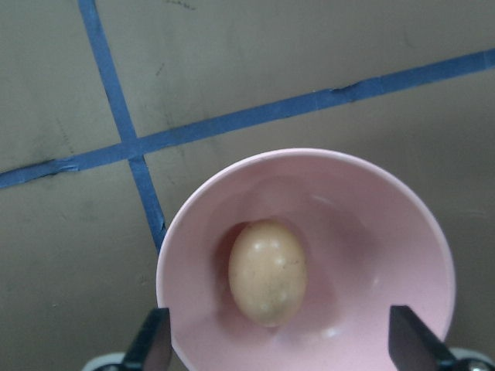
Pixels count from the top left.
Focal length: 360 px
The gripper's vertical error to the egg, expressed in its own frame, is 16 mm up.
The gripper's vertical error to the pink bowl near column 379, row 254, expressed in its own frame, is 17 mm up.
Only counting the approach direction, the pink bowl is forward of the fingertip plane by 34 mm.
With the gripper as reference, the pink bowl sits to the right.
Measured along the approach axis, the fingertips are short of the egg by 26 mm.
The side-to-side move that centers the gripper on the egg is 3 mm to the left.
